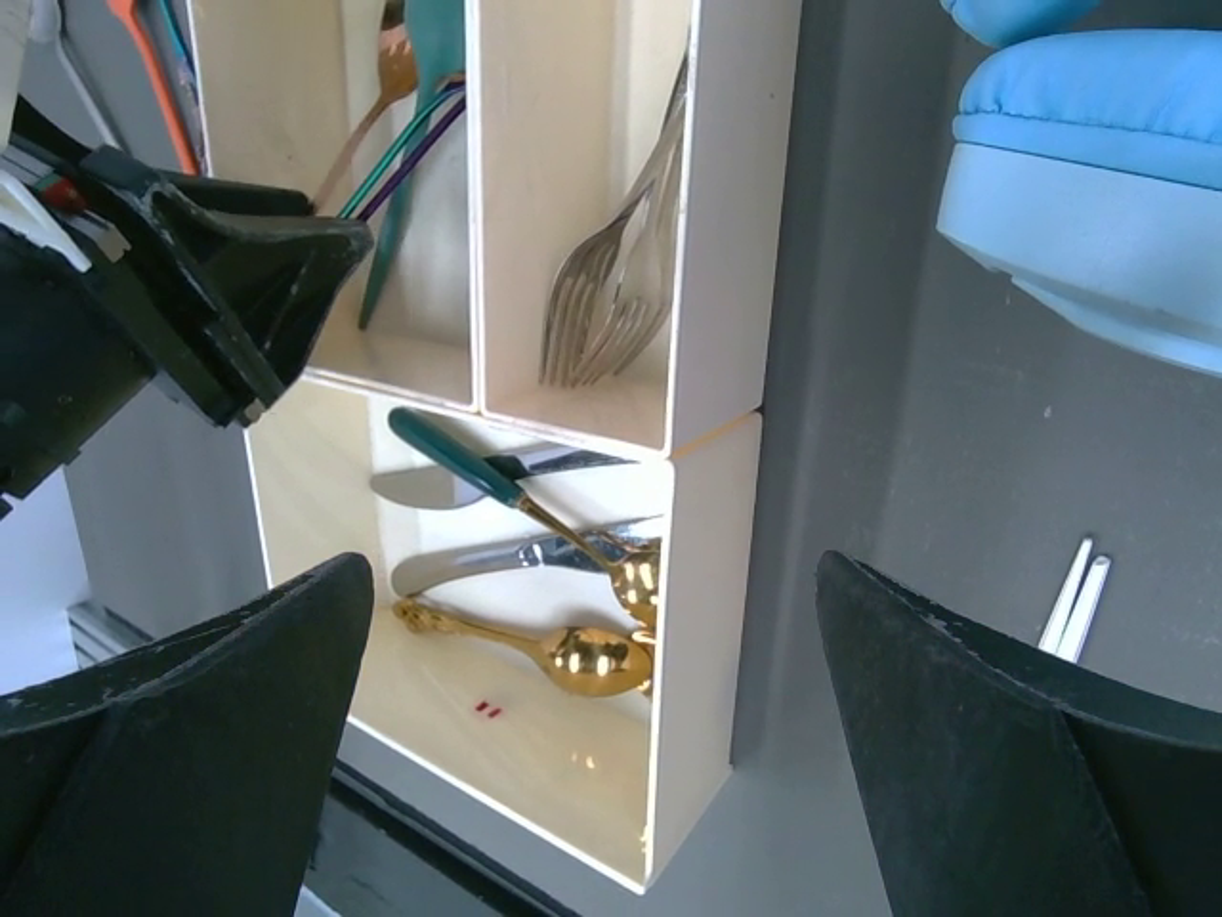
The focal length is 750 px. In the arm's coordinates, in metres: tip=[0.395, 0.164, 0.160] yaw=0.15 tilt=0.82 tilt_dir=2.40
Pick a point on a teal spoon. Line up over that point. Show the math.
Teal spoon: at (434, 48)
Going straight down, the gripper lands at: (823, 434)
Gap right in the image ≈ -0.162 m
Gap up in the image ≈ 0.140 m
Image right, in the arm's axes = (cos(yaw), sin(yaw)) = (cos(0.15), sin(0.15)) = (0.989, 0.149)
Image up, in the arm's axes = (-sin(yaw), cos(yaw)) = (-0.149, 0.989)
Move = gap right · image right + gap up · image up = -0.162 · (0.989, 0.149) + 0.140 · (-0.149, 0.989) = (-0.181, 0.114) m
Goal = tip + move = (0.395, 0.164) + (-0.181, 0.114) = (0.214, 0.278) m
Distance to move = √((-0.181)² + 0.114²) = 0.214 m
Lined up before the move (within 0.02 m)? 0.214 ≥ 0.02, so no
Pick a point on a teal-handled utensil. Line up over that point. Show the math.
Teal-handled utensil: at (634, 574)
Going straight down, the gripper lands at: (823, 434)
Gap right in the image ≈ -0.070 m
Gap up in the image ≈ -0.066 m
Image right, in the arm's axes = (cos(yaw), sin(yaw)) = (cos(0.15), sin(0.15)) = (0.989, 0.149)
Image up, in the arm's axes = (-sin(yaw), cos(yaw)) = (-0.149, 0.989)
Move = gap right · image right + gap up · image up = -0.070 · (0.989, 0.149) + (-0.066) · (-0.149, 0.989) = (-0.059, -0.076) m
Goal = tip + move = (0.395, 0.164) + (-0.059, -0.076) = (0.336, 0.088) m
Distance to move = √((-0.059)² + (-0.076)²) = 0.096 m
Lined up before the move (within 0.02 m)? 0.096 ≥ 0.02, so no
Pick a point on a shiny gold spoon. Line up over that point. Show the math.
Shiny gold spoon: at (587, 660)
Going straight down, the gripper lands at: (823, 434)
Gap right in the image ≈ -0.094 m
Gap up in the image ≈ -0.114 m
Image right, in the arm's axes = (cos(yaw), sin(yaw)) = (cos(0.15), sin(0.15)) = (0.989, 0.149)
Image up, in the arm's axes = (-sin(yaw), cos(yaw)) = (-0.149, 0.989)
Move = gap right · image right + gap up · image up = -0.094 · (0.989, 0.149) + (-0.114) · (-0.149, 0.989) = (-0.076, -0.127) m
Goal = tip + move = (0.395, 0.164) + (-0.076, -0.127) = (0.319, 0.037) m
Distance to move = √((-0.076)² + (-0.127)²) = 0.148 m
Lined up before the move (within 0.02 m)? 0.148 ≥ 0.02, so no
